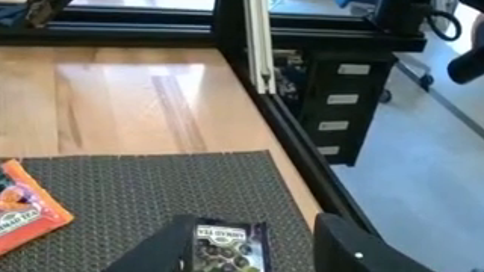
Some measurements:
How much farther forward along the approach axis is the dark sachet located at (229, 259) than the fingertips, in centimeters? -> About 17.6 cm along the axis.
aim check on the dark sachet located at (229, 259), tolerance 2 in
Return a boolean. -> false
